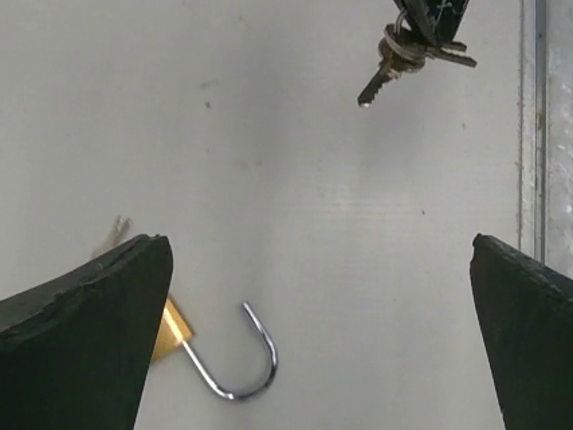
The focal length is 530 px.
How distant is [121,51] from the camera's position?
410 mm

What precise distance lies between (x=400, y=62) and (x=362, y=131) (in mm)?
183

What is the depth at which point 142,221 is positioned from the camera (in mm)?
398

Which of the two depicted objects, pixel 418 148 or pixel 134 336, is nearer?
pixel 134 336

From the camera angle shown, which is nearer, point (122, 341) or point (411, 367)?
point (122, 341)

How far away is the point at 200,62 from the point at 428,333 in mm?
262

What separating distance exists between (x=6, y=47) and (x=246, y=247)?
0.251 meters

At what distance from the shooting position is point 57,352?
0.091 metres

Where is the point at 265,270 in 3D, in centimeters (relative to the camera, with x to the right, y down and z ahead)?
(-1.5, 4.0, 38.5)

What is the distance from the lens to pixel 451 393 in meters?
0.364

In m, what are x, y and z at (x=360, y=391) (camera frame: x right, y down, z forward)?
(0.052, 0.123, 0.371)

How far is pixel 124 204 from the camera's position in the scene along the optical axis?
0.400 meters

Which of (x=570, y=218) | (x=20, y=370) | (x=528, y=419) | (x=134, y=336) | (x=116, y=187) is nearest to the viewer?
(x=20, y=370)

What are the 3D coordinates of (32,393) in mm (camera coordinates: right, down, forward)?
(-39, 27, 85)

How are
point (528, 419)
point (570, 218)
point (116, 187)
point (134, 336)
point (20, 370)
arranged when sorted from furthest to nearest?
point (116, 187), point (570, 218), point (134, 336), point (528, 419), point (20, 370)

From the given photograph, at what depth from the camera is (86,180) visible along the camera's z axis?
405 millimetres

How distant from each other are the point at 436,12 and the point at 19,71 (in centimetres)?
35.2

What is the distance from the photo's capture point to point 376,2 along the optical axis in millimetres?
390

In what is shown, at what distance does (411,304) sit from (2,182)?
12.63 inches

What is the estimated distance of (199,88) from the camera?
0.401 meters

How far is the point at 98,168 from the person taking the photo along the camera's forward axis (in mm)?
404

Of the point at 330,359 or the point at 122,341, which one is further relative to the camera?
the point at 330,359

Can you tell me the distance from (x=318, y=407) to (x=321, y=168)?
0.169 meters
